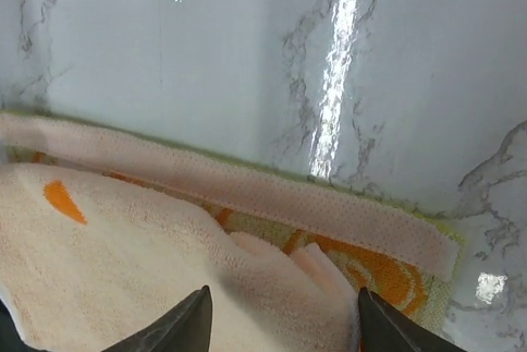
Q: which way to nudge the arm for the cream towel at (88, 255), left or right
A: left
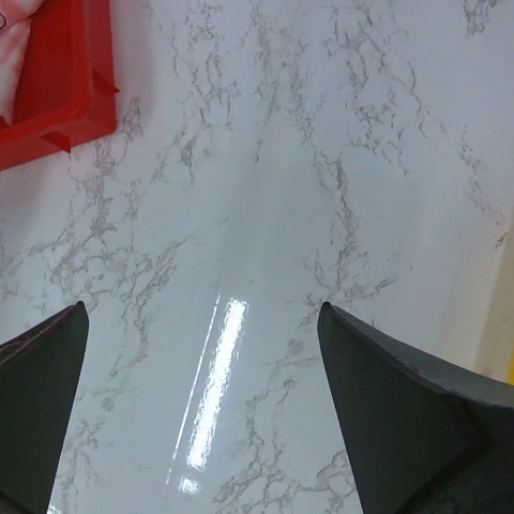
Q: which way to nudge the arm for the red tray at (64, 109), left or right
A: left
